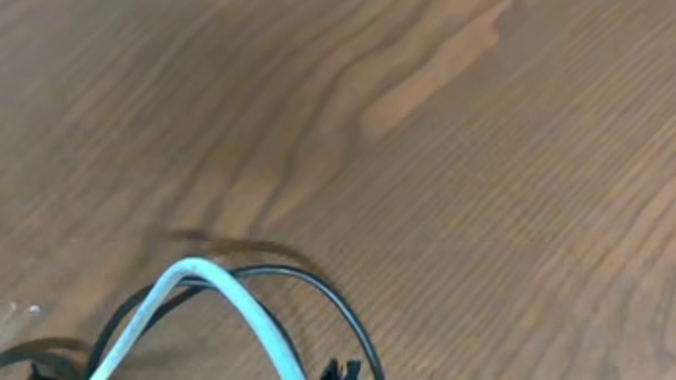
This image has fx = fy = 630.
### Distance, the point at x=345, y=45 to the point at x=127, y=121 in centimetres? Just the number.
13.1

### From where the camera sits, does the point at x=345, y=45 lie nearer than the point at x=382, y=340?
No

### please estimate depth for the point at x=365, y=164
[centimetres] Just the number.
34.4

